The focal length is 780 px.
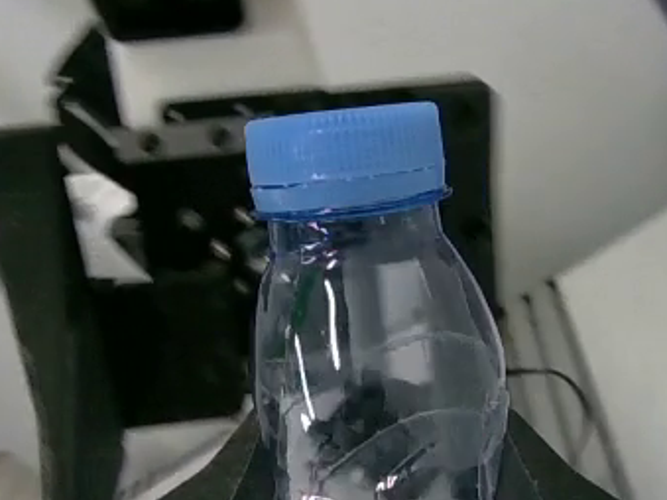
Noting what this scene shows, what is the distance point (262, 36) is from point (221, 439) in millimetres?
767

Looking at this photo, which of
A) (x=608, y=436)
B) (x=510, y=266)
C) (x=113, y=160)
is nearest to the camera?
(x=113, y=160)

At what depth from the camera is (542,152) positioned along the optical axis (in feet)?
2.481

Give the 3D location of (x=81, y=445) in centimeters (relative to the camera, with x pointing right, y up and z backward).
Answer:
(-6.1, -4.8, -19.1)

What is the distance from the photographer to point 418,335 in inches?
4.60

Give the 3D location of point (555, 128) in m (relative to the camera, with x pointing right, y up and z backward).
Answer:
(0.215, 0.117, -0.743)

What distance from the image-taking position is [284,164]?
0.116 metres

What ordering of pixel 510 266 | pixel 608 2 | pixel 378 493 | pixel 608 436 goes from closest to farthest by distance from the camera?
pixel 378 493
pixel 608 436
pixel 608 2
pixel 510 266

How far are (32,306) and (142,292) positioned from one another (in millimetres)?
38

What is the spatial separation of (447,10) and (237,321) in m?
0.527

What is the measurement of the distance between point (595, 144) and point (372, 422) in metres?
0.697

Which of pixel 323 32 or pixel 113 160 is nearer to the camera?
pixel 113 160

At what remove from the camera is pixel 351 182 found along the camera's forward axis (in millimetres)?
115

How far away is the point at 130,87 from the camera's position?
24.3 centimetres

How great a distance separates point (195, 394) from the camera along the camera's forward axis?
241 mm

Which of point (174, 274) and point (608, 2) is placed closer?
point (174, 274)

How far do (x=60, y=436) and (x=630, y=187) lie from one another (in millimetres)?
698

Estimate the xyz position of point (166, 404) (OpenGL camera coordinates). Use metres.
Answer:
(-0.051, -0.047, -0.239)

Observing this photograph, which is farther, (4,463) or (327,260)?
(4,463)

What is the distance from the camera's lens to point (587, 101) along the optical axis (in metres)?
0.731

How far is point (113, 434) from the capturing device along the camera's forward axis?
0.213m

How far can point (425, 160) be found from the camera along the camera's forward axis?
11.9 centimetres
